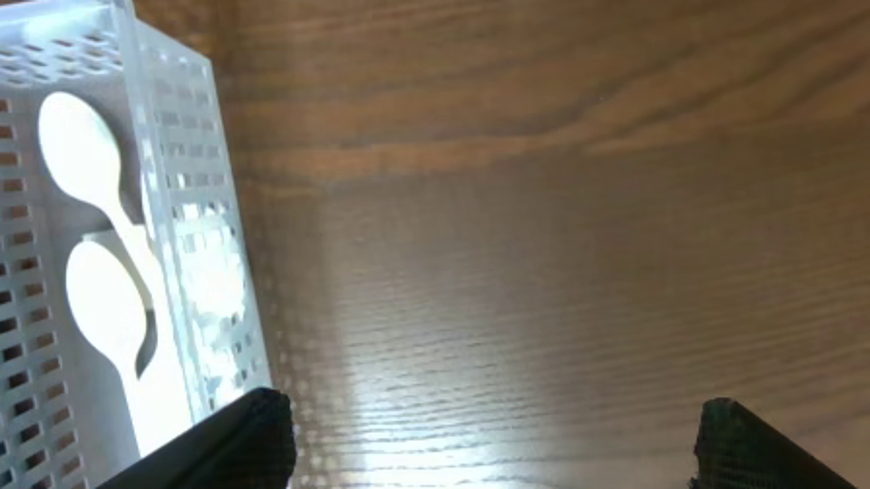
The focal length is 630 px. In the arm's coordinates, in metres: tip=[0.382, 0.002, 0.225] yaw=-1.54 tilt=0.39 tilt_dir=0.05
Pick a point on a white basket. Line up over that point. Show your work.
White basket: pixel (10, 398)
Spot straight below the gripper: (495, 261)
Error right in the picture ≈ -0.230 m
Error up in the picture ≈ -0.064 m
Picture right, in the arm's axes = (cos(yaw), sin(yaw)) = (cos(-1.54), sin(-1.54)) = (0.031, -1.000)
Picture up, in the arm's axes = (-sin(yaw), cos(yaw)) = (1.000, 0.031)
Move = error right × picture right + error up × picture up = -0.230 × (0.031, -1.000) + (-0.064) × (1.000, 0.031) = (-0.071, 0.228) m
Goal = tip + move = (0.382, 0.002) + (-0.071, 0.228) = (0.311, 0.230) m
Length of the move = √((-0.071)² + 0.228²) = 0.239 m
Lined up already (within 0.02 m)? 0.239 ≥ 0.02, so no
